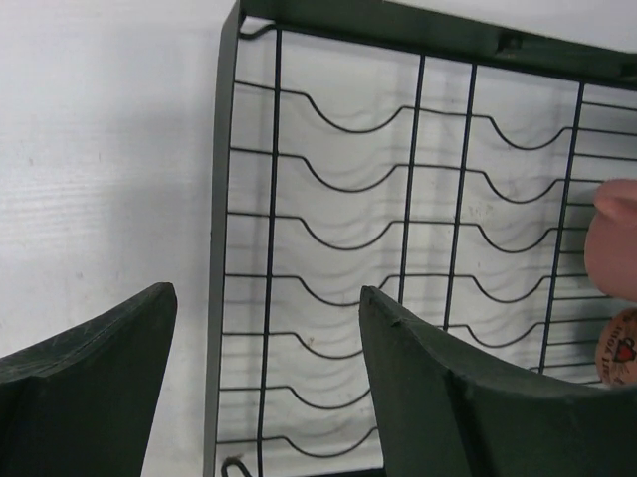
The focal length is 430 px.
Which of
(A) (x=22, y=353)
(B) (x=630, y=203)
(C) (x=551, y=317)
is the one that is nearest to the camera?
(A) (x=22, y=353)

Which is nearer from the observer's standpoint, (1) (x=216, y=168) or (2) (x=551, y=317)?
(1) (x=216, y=168)

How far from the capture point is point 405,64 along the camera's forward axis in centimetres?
28.8

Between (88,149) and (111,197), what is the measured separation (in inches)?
1.14

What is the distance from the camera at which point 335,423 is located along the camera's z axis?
31.0 cm

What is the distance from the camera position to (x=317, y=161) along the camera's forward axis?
0.277 meters

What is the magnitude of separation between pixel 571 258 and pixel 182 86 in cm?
32.2

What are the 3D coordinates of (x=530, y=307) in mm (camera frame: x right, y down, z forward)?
(167, 55, 355)

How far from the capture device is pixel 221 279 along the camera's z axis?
260 mm

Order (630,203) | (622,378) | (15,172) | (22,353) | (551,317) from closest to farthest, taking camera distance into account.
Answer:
(22,353)
(15,172)
(630,203)
(622,378)
(551,317)

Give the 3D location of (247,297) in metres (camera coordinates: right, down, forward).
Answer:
(-0.046, 0.038, 0.274)

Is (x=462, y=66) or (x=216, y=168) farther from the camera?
(x=462, y=66)

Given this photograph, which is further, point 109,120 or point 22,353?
point 109,120

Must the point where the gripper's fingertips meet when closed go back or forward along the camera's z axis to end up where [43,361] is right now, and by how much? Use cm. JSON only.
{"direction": "back", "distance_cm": 7.3}

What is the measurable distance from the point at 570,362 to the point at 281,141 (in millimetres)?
310

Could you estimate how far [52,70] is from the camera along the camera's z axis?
0.714 feet

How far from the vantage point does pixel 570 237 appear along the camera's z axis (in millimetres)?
357

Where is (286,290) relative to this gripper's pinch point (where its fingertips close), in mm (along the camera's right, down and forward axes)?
(-4, 16, 134)

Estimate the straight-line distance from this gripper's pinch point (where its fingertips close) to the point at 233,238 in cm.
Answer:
12.4

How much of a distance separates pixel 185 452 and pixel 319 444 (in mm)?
95

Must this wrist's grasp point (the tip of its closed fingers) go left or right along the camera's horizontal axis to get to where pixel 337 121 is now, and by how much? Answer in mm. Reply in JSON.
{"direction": "right", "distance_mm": 30}

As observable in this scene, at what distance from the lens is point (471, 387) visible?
65mm

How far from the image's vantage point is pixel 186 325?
0.263 metres

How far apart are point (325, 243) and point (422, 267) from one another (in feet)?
0.253

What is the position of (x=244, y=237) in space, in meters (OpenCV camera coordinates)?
(-0.047, -0.001, 0.267)

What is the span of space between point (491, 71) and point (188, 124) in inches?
8.35

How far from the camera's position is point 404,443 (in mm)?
96
